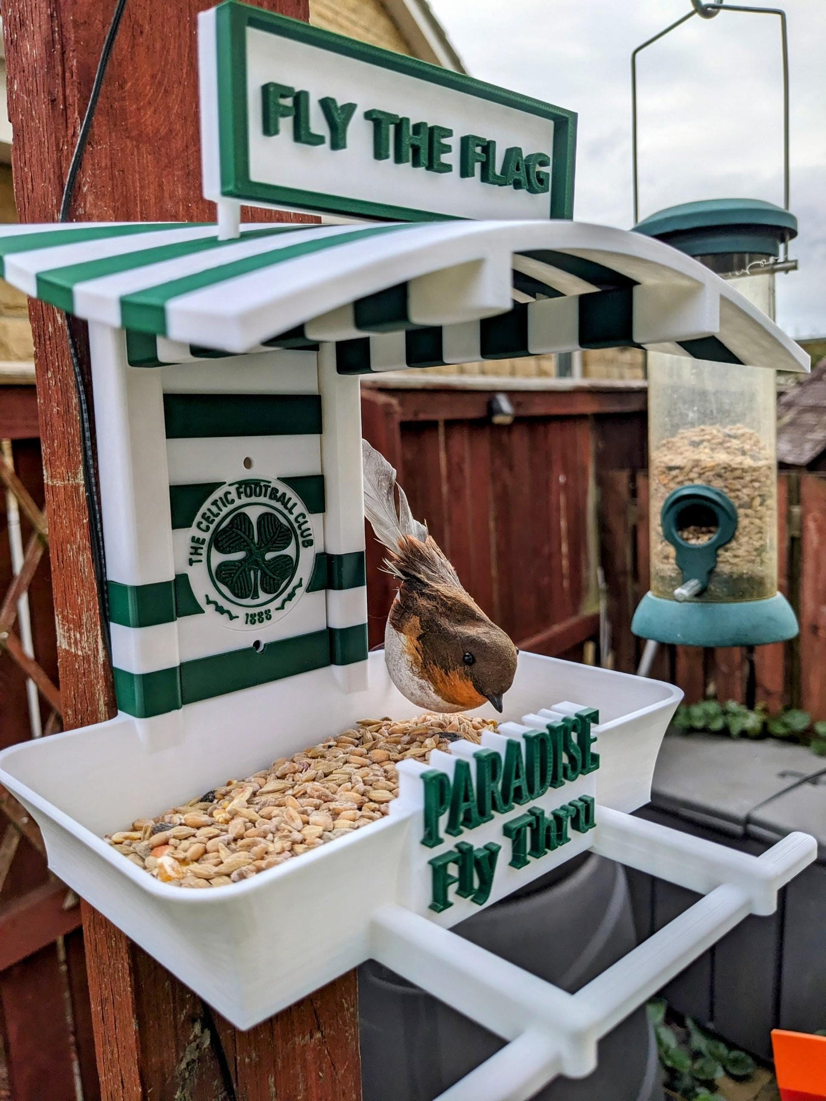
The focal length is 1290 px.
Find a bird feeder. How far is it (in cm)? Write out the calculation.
Position in the image: (715, 452)
Edges: (708, 643), (725, 200)
Apparent span = √((725 - 708)² + (643 - 200)²) = 443 px
True span ≈ 28.6 cm
Depth = focal length · true span / apparent span = 1290 · 28.6 / 443 = 83.3 cm
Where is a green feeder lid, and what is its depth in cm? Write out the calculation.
Position in the image: (722, 227)
Edges: (634, 227), (796, 227)
Apparent span = 796 - 634 = 162 px
True span ≈ 9.2 cm
Depth = focal length · true span / apparent span = 1290 · 9.2 / 162 = 73.3 cm
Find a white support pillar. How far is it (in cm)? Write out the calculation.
Position in the image: (342, 519)
Edges: (331, 344), (351, 691)
Apparent span = √((351 - 331)² + (691 - 344)²) = 348 px
True span ≈ 13.6 cm
Depth = focal length · true span / apparent span = 1290 · 13.6 / 348 = 50.4 cm
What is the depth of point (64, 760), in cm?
43.6
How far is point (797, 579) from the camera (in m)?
1.033
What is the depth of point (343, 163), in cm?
41.9
